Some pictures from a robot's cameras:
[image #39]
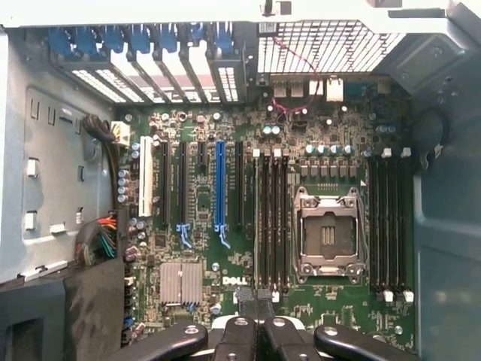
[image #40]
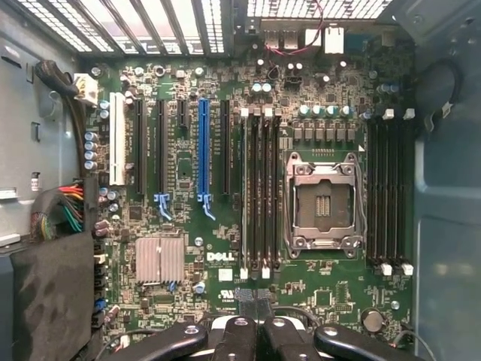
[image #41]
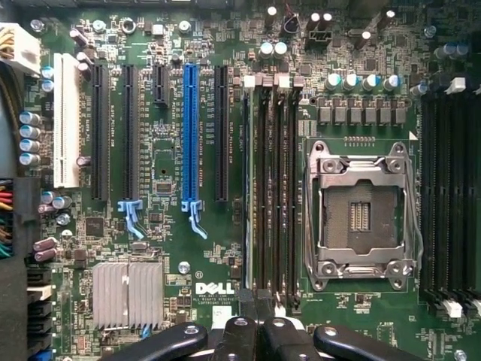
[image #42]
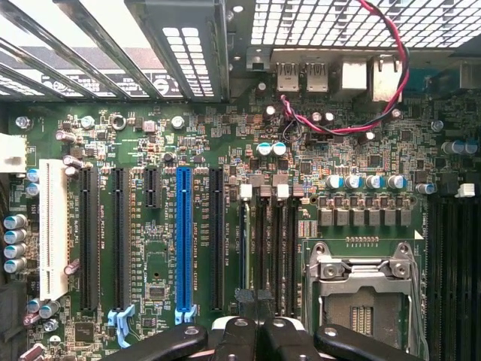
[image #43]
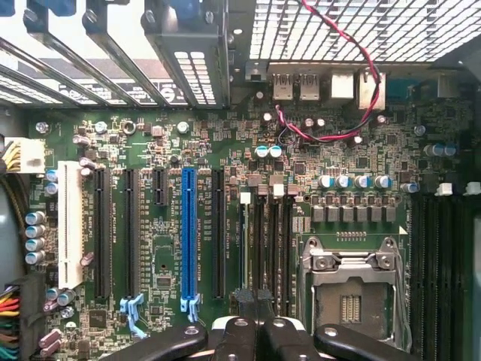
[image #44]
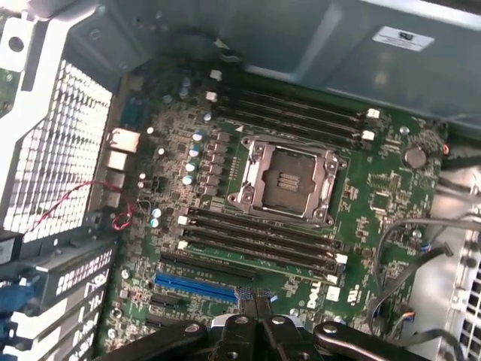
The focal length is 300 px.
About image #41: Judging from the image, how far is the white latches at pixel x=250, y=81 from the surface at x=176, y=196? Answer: 0.090 m
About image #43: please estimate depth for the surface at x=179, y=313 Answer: 0.212 m
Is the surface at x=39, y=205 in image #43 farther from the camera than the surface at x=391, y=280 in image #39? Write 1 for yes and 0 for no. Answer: 0
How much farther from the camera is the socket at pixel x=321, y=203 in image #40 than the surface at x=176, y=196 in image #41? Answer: 0.085 m
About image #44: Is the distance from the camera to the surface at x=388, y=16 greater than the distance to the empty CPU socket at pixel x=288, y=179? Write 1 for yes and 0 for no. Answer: 0
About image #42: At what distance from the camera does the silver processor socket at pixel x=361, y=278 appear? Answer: 0.187 m
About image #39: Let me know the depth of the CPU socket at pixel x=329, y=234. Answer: 0.316 m
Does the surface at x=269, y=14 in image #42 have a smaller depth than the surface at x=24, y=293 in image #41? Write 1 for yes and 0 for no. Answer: 1
